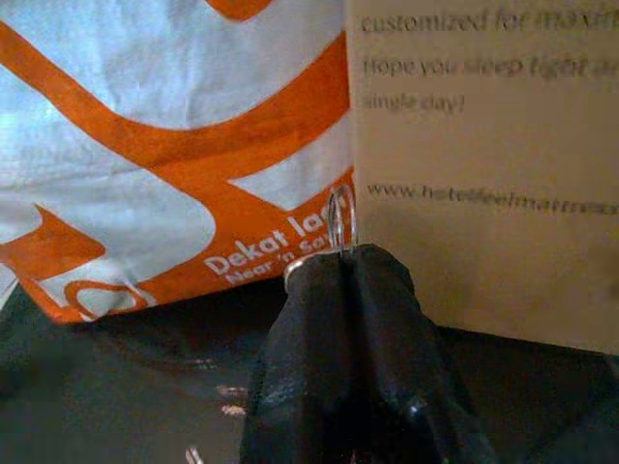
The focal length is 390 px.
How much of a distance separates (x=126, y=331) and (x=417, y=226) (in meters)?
0.23

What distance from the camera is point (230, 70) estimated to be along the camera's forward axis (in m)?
0.17

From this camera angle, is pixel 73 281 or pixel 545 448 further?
pixel 73 281

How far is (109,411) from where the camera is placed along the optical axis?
0.26 meters

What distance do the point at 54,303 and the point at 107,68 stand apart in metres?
0.19

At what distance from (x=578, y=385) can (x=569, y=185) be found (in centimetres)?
13.1

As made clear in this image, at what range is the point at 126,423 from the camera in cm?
25.2

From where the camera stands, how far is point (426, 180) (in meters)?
0.17

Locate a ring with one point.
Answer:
(338, 220)

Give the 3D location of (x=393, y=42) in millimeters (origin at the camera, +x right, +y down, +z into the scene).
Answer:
(28, -63, 133)

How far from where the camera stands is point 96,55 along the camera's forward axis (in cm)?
15.9

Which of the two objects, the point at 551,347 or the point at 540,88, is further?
the point at 551,347

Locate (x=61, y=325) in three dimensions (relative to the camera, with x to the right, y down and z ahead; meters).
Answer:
(-0.198, 0.078, 0.311)

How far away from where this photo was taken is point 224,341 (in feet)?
0.91

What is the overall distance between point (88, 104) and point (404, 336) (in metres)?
0.17

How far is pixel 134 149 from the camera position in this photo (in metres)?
0.19

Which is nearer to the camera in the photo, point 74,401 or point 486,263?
point 486,263

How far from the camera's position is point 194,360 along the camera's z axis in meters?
0.27
